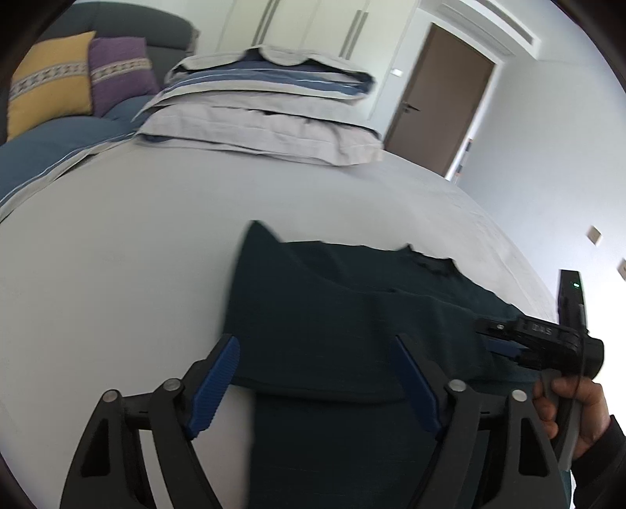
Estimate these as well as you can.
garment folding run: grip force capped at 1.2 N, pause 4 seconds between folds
What is the depth value of the surface at 153,374?
Looks like 132 mm.

Determine whether the surface at 412,204 or the white bed at 117,273 is closer to the camera.
Going with the white bed at 117,273.

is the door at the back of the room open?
no, it looks closed

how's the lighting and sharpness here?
the room is fairly bright toward the right wall, but the picture looks a bit soft and the dark fabric shows little detail.

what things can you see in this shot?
bed, dark garment, folded bedding, cushions, cabinet, door, grippers, a hand

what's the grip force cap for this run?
1.2 N

